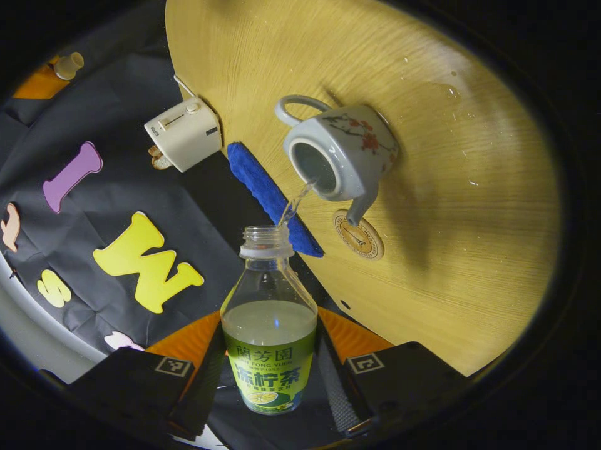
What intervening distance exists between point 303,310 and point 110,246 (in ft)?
2.221

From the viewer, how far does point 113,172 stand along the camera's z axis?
388 mm

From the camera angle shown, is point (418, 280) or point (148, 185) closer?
point (418, 280)

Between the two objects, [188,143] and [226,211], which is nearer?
[188,143]

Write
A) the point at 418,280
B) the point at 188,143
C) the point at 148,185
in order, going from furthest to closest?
the point at 148,185
the point at 188,143
the point at 418,280

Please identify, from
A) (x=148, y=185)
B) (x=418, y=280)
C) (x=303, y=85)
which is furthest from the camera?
(x=148, y=185)

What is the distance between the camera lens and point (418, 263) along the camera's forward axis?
19.6 centimetres

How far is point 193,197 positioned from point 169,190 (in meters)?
0.081

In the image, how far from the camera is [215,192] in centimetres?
54.5

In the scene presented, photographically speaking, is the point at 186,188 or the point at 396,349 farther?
the point at 186,188

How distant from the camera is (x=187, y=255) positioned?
53.0 cm

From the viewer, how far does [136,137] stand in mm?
407

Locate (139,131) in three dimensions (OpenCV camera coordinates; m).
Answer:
(-0.486, -0.348, 0.403)

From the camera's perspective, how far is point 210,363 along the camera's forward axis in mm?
67

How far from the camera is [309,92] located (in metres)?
0.160

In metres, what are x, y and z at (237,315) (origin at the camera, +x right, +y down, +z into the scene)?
(-0.033, 0.058, 0.096)

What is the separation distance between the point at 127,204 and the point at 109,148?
24.0cm

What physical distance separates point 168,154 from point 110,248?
0.429 metres

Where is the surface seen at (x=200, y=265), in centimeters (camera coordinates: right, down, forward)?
(-30.8, 14.5, 55.0)

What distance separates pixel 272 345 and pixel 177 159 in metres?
0.461

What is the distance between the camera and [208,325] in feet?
0.327

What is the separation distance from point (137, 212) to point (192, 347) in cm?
58.1

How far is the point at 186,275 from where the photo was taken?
53.7 cm
